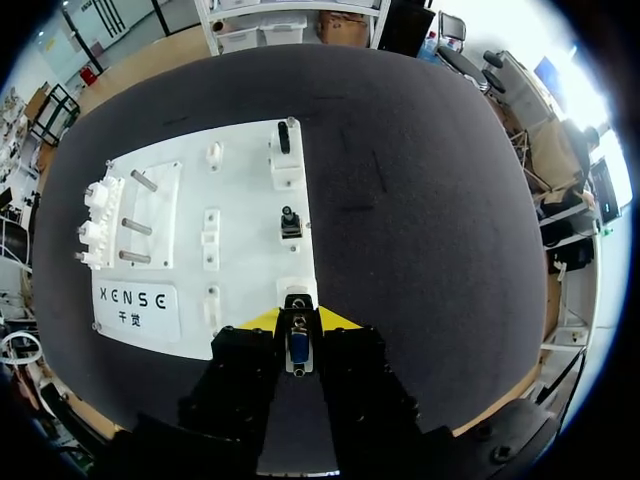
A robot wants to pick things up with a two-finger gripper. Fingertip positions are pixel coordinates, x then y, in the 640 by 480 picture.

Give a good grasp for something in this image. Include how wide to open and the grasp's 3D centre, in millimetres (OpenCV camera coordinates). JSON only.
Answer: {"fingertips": [[269, 229], [315, 229]], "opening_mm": 40, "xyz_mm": [-14, -4, 187]}

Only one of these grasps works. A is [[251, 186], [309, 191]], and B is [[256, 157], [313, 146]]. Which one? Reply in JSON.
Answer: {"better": "B", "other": "slips"}

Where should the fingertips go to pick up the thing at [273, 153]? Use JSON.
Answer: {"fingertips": [[256, 143], [314, 148]]}

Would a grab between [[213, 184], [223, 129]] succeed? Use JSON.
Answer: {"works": true}

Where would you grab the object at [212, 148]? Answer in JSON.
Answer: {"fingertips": [[203, 154], [232, 155]]}

